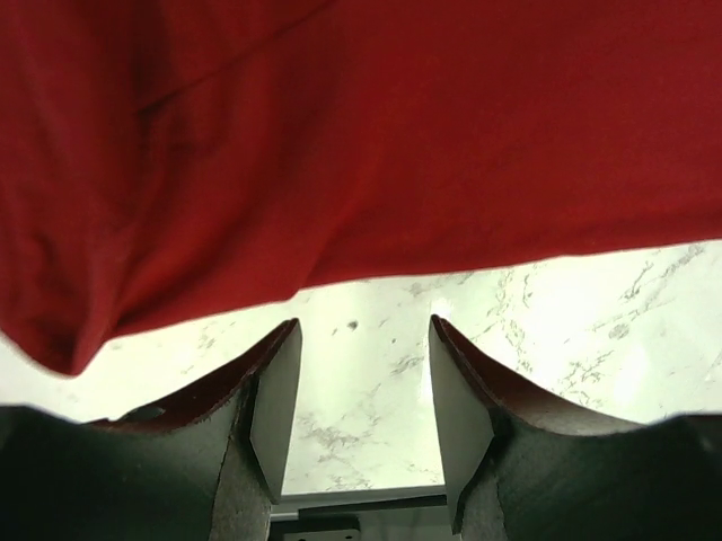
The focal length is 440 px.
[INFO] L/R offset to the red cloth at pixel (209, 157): left: 0.063 metres
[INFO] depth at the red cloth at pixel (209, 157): 0.181 metres
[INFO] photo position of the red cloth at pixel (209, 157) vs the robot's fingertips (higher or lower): higher
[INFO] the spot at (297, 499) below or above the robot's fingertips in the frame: below
